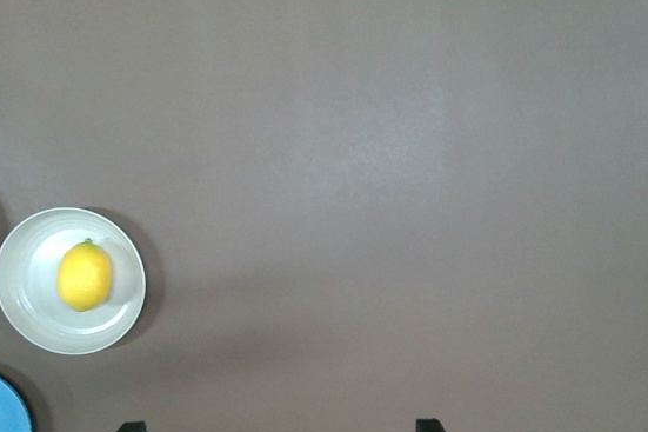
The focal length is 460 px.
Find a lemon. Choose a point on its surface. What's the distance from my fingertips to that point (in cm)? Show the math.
Where the fingertips would meet: at (283, 426), depth ~ 16.4 cm
Lemon: at (85, 276), depth ~ 56.0 cm
Ahead = object depth - fingertip depth = 56.0 - 16.4 = 39.6 cm
Right of the fingertips ~ -27.1 cm
Down from the fingertips ~ -4.1 cm
Total distance = sqrt(ahead**2 + right**2 + down**2) = sqrt(39.6**2 + (-27.1)**2 + (-4.1)**2) = 48.2 cm
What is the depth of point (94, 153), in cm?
60.3
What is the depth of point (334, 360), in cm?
64.3
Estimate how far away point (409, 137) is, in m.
0.61
